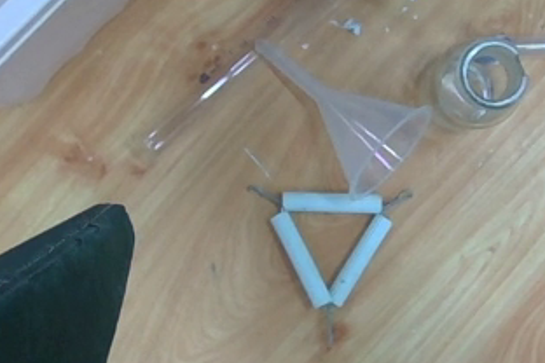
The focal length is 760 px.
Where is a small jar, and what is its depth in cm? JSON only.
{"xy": [479, 82], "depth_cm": 37.3}
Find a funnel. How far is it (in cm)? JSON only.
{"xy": [378, 128], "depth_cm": 40.4}
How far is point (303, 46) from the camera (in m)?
0.430
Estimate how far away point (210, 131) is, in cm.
42.3
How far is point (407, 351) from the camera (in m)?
0.422
